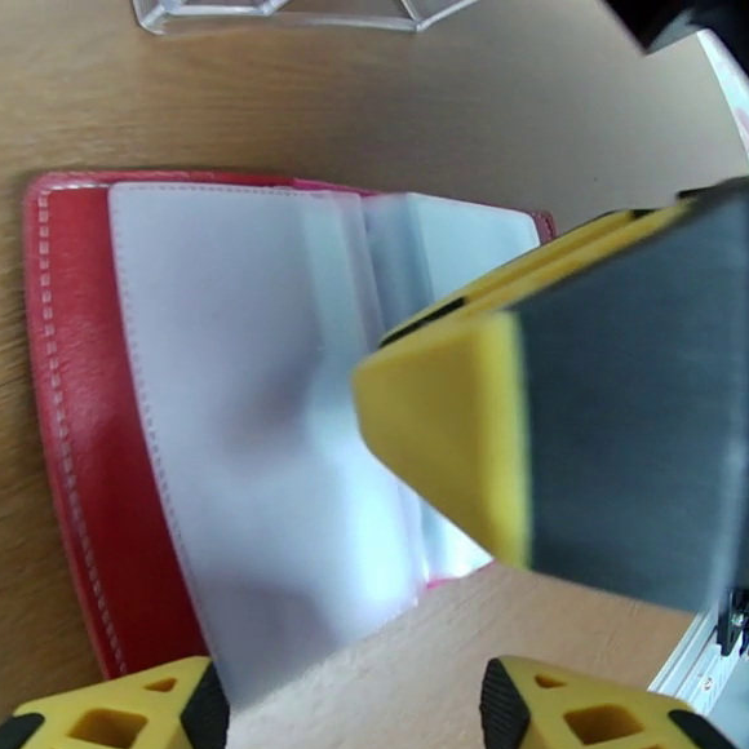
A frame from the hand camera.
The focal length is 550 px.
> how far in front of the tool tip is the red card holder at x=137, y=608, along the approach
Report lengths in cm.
0.5 centimetres.
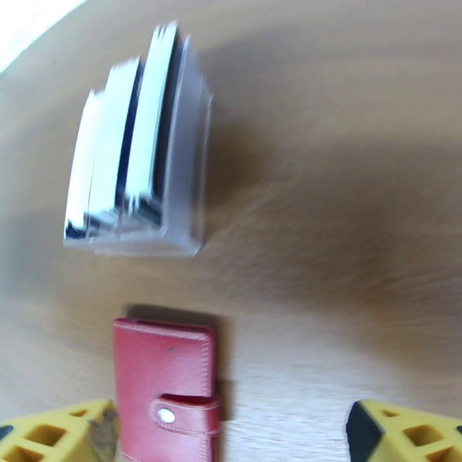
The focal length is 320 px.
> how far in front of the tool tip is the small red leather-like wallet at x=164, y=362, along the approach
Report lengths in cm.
7.3 centimetres.
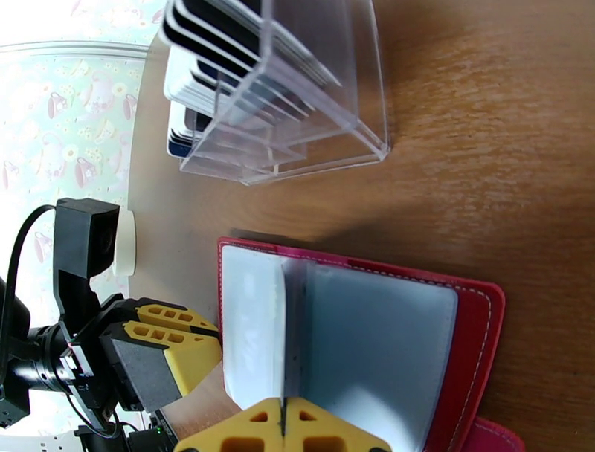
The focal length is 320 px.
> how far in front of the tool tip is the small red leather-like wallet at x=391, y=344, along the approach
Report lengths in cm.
1.2 centimetres.
